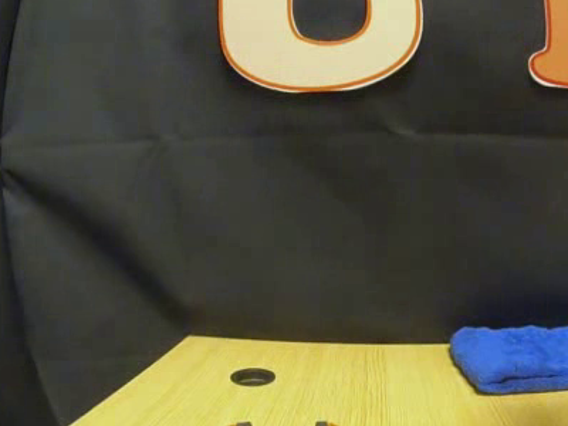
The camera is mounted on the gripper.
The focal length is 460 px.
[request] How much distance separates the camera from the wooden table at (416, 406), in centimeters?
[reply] 43.4cm
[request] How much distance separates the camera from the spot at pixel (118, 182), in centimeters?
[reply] 61.0cm
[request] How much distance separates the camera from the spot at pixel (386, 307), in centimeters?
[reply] 62.0cm
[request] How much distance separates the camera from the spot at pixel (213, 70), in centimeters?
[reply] 58.6cm
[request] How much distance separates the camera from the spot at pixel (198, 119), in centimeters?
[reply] 59.6cm
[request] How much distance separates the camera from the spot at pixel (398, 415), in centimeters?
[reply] 41.3cm
